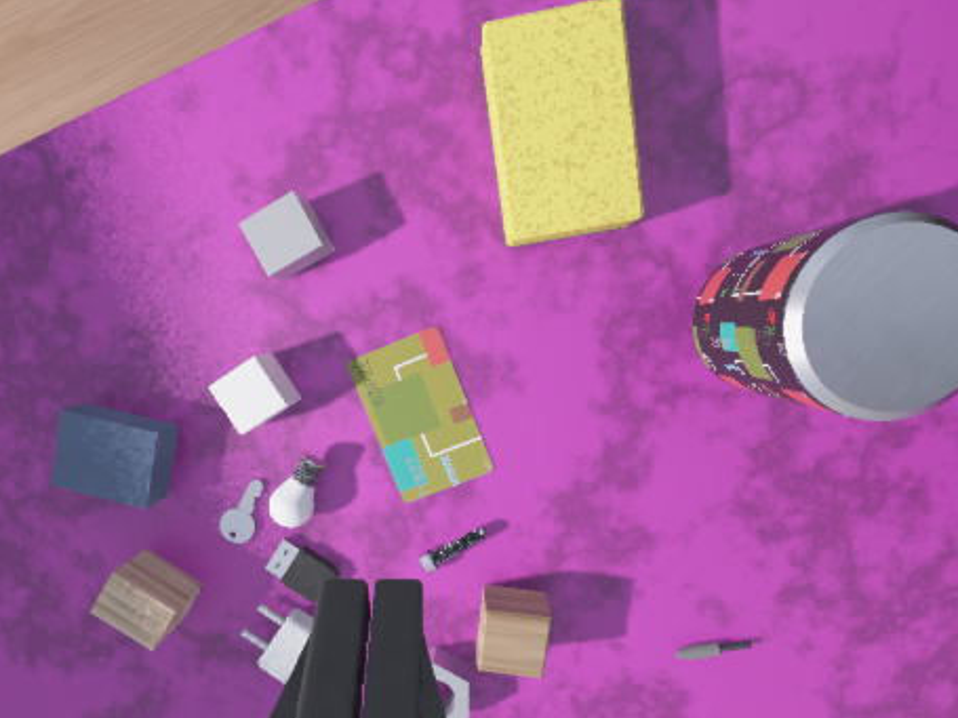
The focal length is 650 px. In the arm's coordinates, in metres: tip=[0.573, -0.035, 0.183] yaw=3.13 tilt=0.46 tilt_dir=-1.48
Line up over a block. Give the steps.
Block: pixel (255, 392)
Spot straight below the gripper: (447, 391)
Error right in the picture: about -0.098 m
Error up in the picture: about 0.004 m
Picture right, in the arm's axes = (cos(yaw), sin(yaw)) = (cos(3.13), sin(3.13)) = (-1.000, 0.012)
Picture up, in the arm's axes = (-sin(yaw), cos(yaw)) = (-0.012, -1.000)
Move = error right * picture right + error up * picture up = -0.098 * (-1.000, 0.012) + 0.004 * (-0.012, -1.000) = (0.098, -0.005) m
Target = tip + move = (0.573, -0.035) + (0.098, -0.005) = (0.671, -0.040) m
Distance to move = sqrt(0.098^2 + (-0.005)^2) = 0.098 m
Lined up before moving (within 0.02 m)? 0.098 >= 0.02, so no
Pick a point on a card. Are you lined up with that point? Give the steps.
Card: pixel (420, 415)
Spot straight below the gripper: (447, 391)
Error right in the picture: about -0.016 m
Error up in the picture: about -0.013 m
Picture right, in the arm's axes = (cos(yaw), sin(yaw)) = (cos(3.13), sin(3.13)) = (-1.000, 0.012)
Picture up, in the arm's axes = (-sin(yaw), cos(yaw)) = (-0.012, -1.000)
Move = error right * picture right + error up * picture up = -0.016 * (-1.000, 0.012) + (-0.013) * (-0.012, -1.000) = (0.016, 0.013) m
Target = tip + move = (0.573, -0.035) + (0.016, 0.013) = (0.589, -0.022) m
Distance to move = sqrt(0.016^2 + 0.013^2) = 0.021 m
Lined up (within 0.02 m)? 0.021 >= 0.02, so no
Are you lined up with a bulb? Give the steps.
Bulb: pixel (297, 493)
Spot straight below the gripper: (447, 391)
Error right in the picture: about -0.081 m
Error up in the picture: about -0.053 m
Picture right, in the arm's axes = (cos(yaw), sin(yaw)) = (cos(3.13), sin(3.13)) = (-1.000, 0.012)
Picture up, in the arm's axes = (-sin(yaw), cos(yaw)) = (-0.012, -1.000)
Move = error right * picture right + error up * picture up = -0.081 * (-1.000, 0.012) + (-0.053) * (-0.012, -1.000) = (0.082, 0.052) m
Target = tip + move = (0.573, -0.035) + (0.082, 0.052) = (0.655, 0.017) m
Distance to move = sqrt(0.082^2 + 0.052^2) = 0.097 m
Lined up (within 0.02 m)? 0.097 >= 0.02, so no
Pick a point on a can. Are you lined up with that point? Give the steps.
Can: pixel (855, 316)
Spot straight below the gripper: (447, 391)
Error right in the picture: about 0.149 m
Error up in the picture: about 0.037 m
Picture right, in the arm's axes = (cos(yaw), sin(yaw)) = (cos(3.13), sin(3.13)) = (-1.000, 0.012)
Picture up, in the arm's axes = (-sin(yaw), cos(yaw)) = (-0.012, -1.000)
Move = error right * picture right + error up * picture up = 0.149 * (-1.000, 0.012) + 0.037 * (-0.012, -1.000) = (-0.149, -0.035) m
Target = tip + move = (0.573, -0.035) + (-0.149, -0.035) = (0.424, -0.070) m
Distance to move = sqrt((-0.149)^2 + (-0.035)^2) = 0.153 m
Lined up (within 0.02 m)? 0.153 >= 0.02, so no
